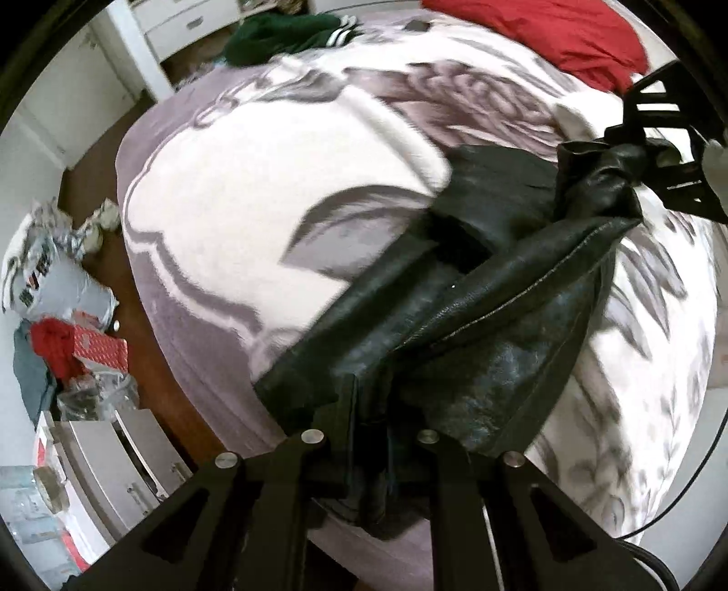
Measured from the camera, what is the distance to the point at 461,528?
0.04 meters

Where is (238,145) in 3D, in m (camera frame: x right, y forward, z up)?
(-0.187, 0.325, 0.231)

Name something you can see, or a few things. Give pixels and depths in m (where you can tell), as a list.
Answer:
- bed (254, 192): 0.295 m
- black jacket (459, 318)

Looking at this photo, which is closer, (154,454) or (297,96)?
(297,96)

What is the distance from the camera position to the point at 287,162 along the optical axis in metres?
0.31

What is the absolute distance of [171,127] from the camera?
38.2cm

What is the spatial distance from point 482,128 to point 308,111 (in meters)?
0.25

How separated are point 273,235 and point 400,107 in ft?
0.83

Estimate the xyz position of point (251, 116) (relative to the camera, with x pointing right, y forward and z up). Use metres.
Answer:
(-0.188, 0.349, 0.308)

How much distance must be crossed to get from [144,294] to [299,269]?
23.2 cm

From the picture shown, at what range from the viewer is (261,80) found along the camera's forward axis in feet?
1.32

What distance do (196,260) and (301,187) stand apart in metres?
0.15

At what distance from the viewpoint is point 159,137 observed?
1.225 feet

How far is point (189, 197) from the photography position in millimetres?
300

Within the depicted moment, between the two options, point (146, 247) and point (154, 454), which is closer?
point (146, 247)

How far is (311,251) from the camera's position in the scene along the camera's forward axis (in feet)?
0.88

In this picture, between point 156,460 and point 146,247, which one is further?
point 156,460

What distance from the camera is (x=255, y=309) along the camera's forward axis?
0.25m
